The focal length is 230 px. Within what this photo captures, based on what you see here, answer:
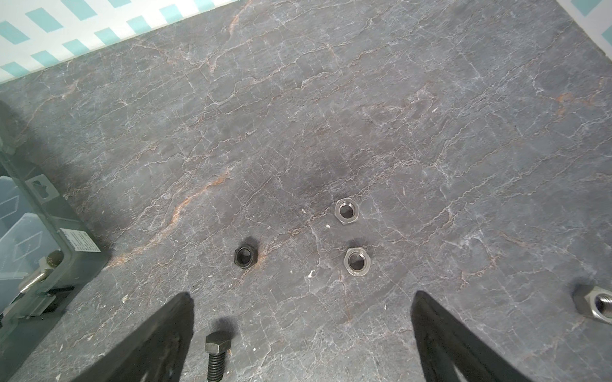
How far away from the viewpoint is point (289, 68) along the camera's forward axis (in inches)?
11.75

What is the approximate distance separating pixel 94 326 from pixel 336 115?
1.120 ft

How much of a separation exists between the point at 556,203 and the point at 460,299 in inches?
5.02

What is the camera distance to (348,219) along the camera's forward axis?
22.6 cm

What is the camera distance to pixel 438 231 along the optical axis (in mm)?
224

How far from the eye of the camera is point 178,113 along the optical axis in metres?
0.301

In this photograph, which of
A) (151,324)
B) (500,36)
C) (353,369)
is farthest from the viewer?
(500,36)

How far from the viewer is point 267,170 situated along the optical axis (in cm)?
26.3

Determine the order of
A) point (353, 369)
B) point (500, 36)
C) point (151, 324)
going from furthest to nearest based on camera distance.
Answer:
point (500, 36) > point (353, 369) > point (151, 324)

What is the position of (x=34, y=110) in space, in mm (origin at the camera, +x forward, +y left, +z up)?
(338, 421, 117)

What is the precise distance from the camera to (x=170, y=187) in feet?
0.896

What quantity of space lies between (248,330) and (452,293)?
19.1cm

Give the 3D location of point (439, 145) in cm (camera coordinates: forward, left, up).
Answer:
(24.6, -14.5, 4.7)

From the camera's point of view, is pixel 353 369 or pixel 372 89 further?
pixel 372 89

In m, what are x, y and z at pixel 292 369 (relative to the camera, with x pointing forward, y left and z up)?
(0.210, 0.012, -0.148)

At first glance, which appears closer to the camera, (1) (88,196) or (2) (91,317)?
(2) (91,317)

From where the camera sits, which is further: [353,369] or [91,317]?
[91,317]

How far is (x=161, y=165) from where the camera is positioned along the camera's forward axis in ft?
0.929

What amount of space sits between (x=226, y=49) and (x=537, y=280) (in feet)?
1.422

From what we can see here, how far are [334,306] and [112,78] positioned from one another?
0.435m

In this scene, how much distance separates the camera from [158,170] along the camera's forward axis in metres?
0.282

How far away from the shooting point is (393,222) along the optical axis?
0.232 metres

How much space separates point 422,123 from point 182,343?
0.276 m
